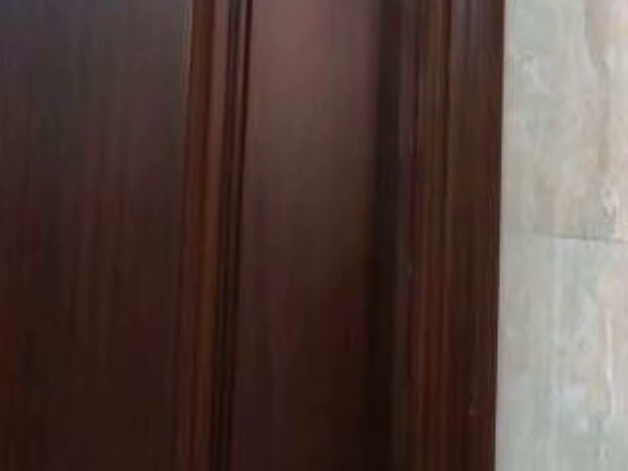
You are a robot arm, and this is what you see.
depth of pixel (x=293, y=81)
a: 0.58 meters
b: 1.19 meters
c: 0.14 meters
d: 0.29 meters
a: 0.58 meters
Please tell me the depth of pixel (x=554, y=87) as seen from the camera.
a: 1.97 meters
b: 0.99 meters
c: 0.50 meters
c: 0.50 meters
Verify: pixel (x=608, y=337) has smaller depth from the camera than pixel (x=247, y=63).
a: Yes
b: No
a: Yes
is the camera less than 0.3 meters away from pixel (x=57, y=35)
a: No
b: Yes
a: No
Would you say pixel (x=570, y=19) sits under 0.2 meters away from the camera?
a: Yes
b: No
b: No
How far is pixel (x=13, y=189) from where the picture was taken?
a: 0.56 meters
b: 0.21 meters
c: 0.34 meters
a: 0.56 meters
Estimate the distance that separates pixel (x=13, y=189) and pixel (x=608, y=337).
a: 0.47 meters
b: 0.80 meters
a: 0.47 meters
